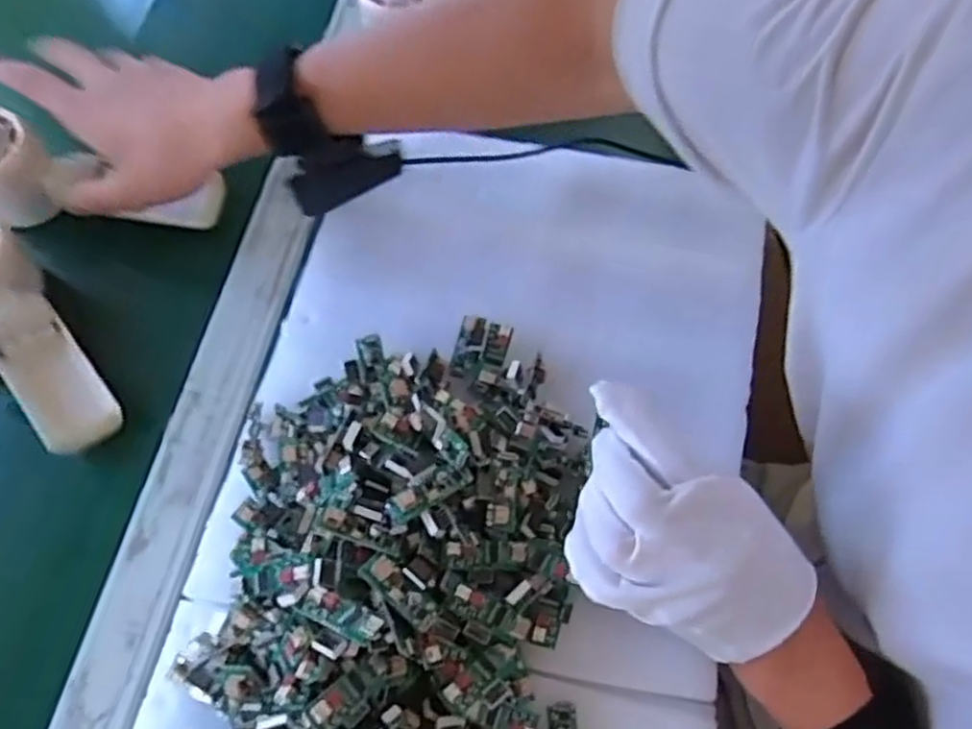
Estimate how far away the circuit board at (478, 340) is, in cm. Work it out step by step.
Edges: (485, 319), (469, 370)
Physical size ≈ 3.0 cm
Apparent size = √((485 − 469)² + (370 − 319)²) = 53 px
Focal length ≈ 720 px
Depth = focal length × physical size ÷ apparent size = 720 × 3.0 ÷ 53 = 40.8 cm
